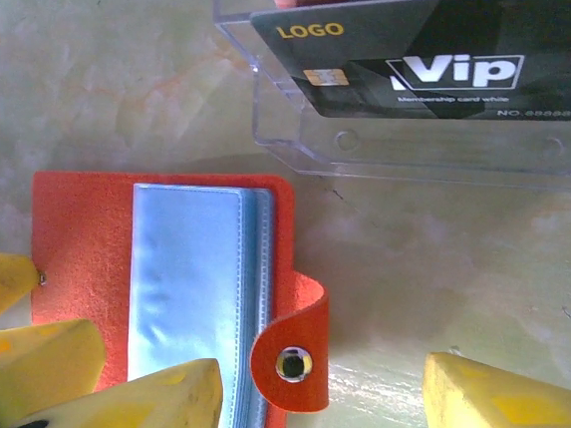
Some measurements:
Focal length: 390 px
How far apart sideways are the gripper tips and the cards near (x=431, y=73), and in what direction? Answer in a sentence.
Taken left-right from the claw, the cards near (x=431, y=73) is located 3cm right.
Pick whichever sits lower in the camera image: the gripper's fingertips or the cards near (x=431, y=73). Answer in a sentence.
The gripper's fingertips are lower in the camera image.
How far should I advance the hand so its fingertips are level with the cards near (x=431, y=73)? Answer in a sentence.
The axial distance from the jaws to the cards near (x=431, y=73) is 3cm.
